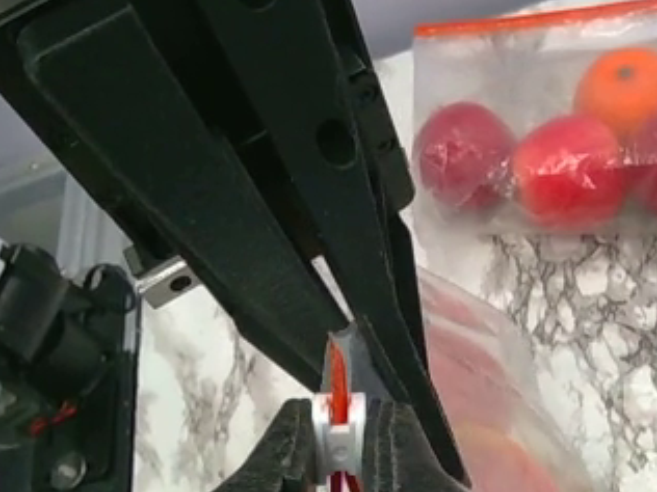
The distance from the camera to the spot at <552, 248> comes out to 22.7 in.
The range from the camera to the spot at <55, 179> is 33.4 in.
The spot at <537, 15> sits 27.6 in from the camera.
